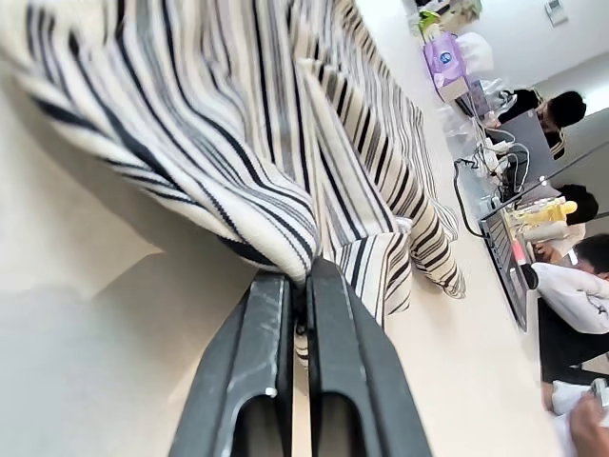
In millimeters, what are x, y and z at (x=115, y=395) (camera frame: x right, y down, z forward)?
(-55, 44, 84)

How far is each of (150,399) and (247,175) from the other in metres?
0.082

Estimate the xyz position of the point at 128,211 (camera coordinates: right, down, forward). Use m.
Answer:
(-0.060, -0.011, 0.098)

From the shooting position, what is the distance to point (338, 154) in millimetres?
169

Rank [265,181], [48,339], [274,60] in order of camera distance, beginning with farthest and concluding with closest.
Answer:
[274,60], [265,181], [48,339]

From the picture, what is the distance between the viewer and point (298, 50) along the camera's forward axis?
0.629 feet

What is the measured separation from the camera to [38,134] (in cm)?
9.0

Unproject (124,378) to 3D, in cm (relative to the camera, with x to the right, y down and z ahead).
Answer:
(-5.4, 4.0, 8.6)

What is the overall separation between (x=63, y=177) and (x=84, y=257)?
2.7 cm

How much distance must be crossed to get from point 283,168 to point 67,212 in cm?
9.1

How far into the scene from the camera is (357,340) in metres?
0.062

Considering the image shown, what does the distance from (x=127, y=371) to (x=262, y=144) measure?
4.33 inches

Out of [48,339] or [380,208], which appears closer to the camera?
[48,339]

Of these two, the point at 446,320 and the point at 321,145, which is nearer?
the point at 321,145

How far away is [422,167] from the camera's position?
0.399m

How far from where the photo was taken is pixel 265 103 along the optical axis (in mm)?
156

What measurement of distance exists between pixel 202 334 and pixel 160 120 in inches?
3.12

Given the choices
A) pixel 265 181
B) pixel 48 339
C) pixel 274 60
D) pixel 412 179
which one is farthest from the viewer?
pixel 412 179

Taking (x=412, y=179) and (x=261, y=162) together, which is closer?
(x=261, y=162)

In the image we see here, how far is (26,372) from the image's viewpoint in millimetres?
71

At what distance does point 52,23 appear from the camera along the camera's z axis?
9.1 cm

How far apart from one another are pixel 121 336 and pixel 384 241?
0.414 feet

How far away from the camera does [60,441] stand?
0.072 meters
